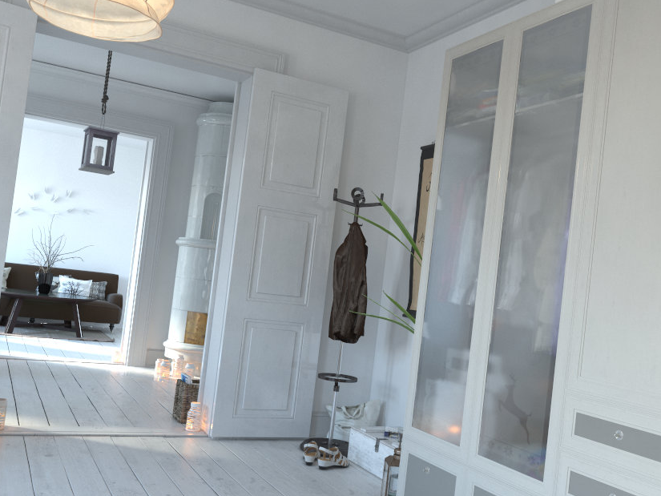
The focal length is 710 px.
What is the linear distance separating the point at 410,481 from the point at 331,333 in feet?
4.88

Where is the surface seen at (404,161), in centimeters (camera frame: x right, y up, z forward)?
(52, 60, 496)

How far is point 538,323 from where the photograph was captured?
4.53m

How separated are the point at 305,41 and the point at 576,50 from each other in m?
2.03

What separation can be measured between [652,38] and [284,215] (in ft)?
9.05

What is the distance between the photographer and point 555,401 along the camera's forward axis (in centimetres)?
238

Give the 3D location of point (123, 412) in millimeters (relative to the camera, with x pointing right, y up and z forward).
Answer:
(-1431, -1138, 4938)

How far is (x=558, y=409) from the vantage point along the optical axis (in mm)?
2364

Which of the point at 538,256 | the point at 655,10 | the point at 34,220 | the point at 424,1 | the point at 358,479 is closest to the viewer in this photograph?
the point at 655,10

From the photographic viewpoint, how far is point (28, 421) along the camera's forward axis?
438 cm

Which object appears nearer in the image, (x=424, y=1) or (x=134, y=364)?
(x=424, y=1)

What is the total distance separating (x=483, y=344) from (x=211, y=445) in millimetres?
2164

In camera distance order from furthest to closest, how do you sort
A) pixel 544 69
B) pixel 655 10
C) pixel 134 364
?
pixel 134 364, pixel 544 69, pixel 655 10

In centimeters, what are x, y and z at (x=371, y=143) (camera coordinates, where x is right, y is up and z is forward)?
(29, 73, 497)

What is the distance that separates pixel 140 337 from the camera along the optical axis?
722cm

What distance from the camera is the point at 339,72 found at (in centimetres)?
486

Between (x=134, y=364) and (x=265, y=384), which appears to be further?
(x=134, y=364)

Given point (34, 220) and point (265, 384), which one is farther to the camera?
point (34, 220)

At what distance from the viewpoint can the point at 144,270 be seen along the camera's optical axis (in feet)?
23.7

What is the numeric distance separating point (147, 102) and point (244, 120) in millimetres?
3053

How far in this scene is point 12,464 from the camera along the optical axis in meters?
3.46

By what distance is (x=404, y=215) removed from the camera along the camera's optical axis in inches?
192

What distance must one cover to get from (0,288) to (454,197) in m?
3.49
